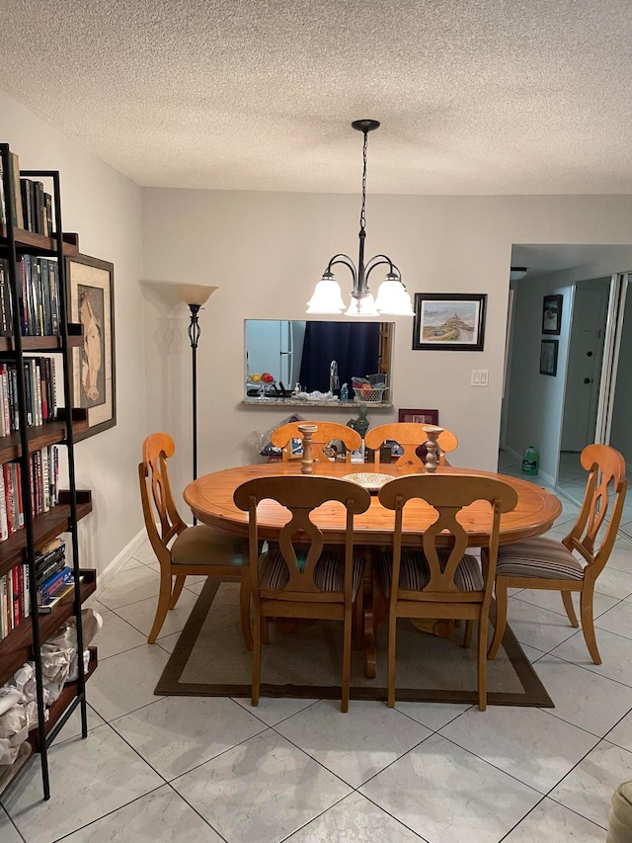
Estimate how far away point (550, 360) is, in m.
5.863
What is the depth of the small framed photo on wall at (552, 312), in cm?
584.4
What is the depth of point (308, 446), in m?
3.111
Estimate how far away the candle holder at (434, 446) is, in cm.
313.7
